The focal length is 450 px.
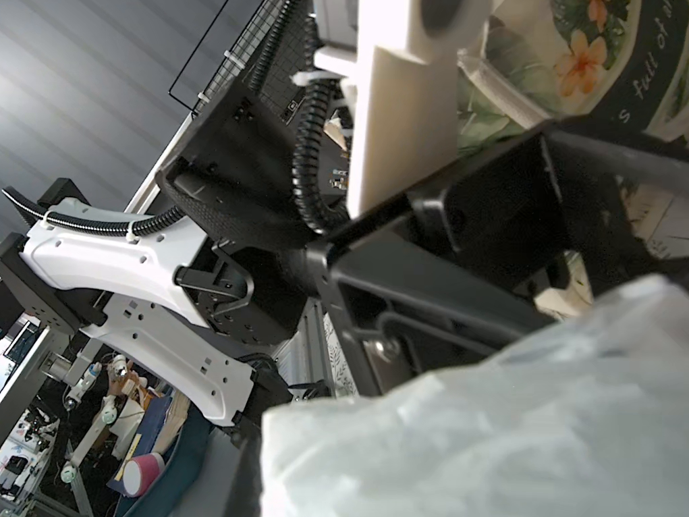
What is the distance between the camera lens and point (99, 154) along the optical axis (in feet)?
2.32

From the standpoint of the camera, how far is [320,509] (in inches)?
3.08

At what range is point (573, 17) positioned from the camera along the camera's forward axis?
31.3 centimetres

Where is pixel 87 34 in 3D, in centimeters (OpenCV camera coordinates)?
(-40.3, -32.8, 62.7)

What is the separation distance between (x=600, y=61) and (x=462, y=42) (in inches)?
9.65

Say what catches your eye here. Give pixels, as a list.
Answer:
- film [593, 476]

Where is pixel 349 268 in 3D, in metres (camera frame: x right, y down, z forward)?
(0.000, 0.002, 0.126)

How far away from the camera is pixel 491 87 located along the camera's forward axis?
0.30m

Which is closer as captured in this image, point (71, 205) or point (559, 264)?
point (559, 264)

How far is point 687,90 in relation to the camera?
0.37m

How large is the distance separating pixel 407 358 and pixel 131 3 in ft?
2.34

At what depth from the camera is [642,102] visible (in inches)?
14.52

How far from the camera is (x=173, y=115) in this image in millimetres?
698

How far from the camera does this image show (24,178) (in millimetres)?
705

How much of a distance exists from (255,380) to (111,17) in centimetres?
54.9

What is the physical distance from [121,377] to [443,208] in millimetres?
1117

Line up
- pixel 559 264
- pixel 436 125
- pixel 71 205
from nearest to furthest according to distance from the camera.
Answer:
pixel 436 125 < pixel 559 264 < pixel 71 205

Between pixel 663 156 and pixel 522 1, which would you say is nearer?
pixel 663 156
